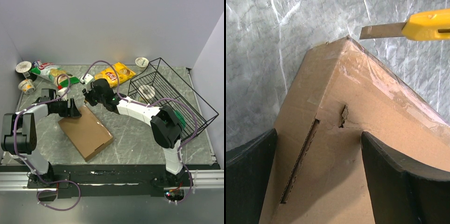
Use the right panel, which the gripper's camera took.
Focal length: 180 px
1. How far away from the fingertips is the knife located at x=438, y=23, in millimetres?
106
